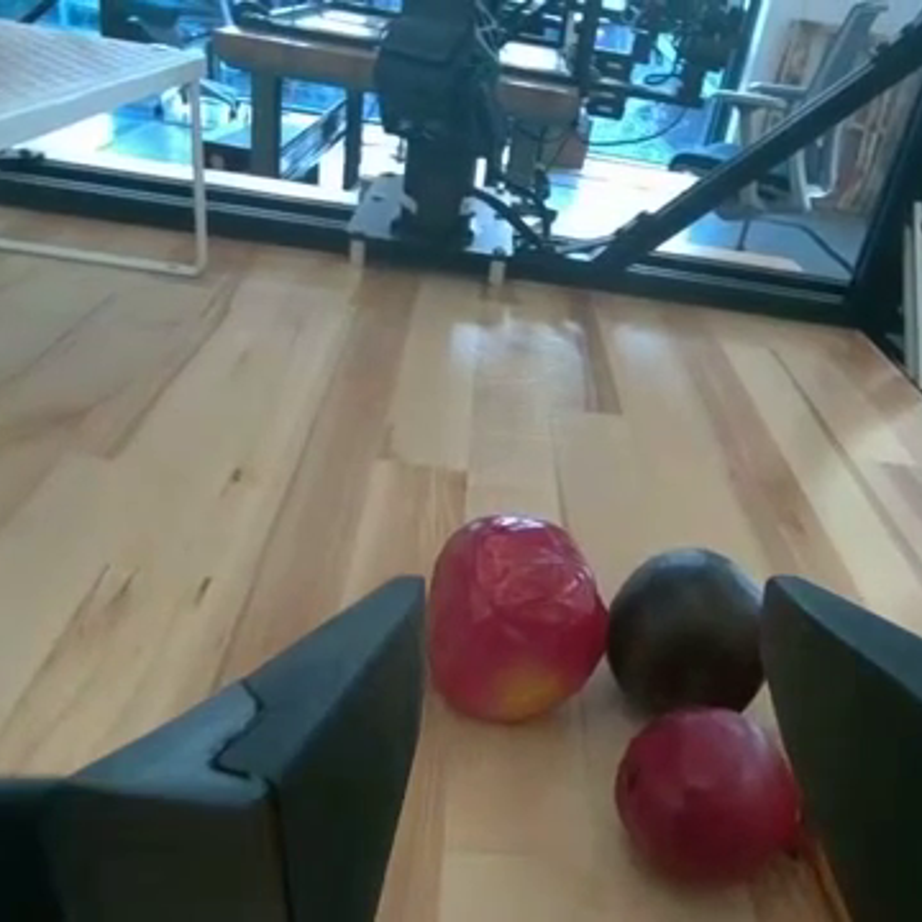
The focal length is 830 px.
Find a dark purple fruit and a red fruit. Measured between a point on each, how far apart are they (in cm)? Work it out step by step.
Dark purple fruit: at (685, 615), depth ≈ 26.1 cm
Red fruit: at (513, 610), depth ≈ 25.0 cm
Offset in the image plane ≈ 5.4 cm
Depth offset = 26.1 − 25.0 = 1.1 cm
Distance = √(offset in the image plane² + depth offset²) = √(5.4² + 1.1²) = 5.5 cm
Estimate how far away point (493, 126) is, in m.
0.608
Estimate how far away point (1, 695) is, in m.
0.248
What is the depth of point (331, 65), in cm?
169.9
